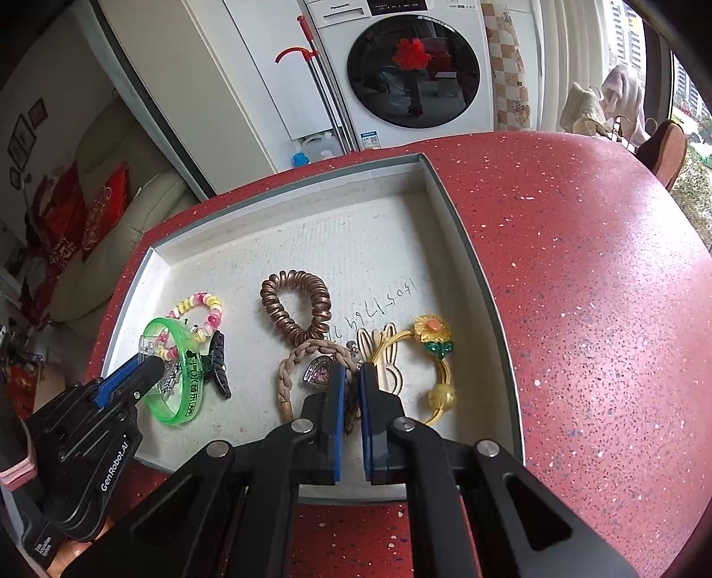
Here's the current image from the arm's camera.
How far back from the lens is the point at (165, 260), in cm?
It's 25.9 centimeters away.
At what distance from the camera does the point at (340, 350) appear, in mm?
The camera is 140 millimeters from the point at (340, 350).
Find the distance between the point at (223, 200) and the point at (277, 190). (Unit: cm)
approx 15.4 centimeters
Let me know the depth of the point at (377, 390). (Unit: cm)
I'd estimate 9.9 centimeters.
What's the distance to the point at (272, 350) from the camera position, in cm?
Its depth is about 16.4 centimeters.
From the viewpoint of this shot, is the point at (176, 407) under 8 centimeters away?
no
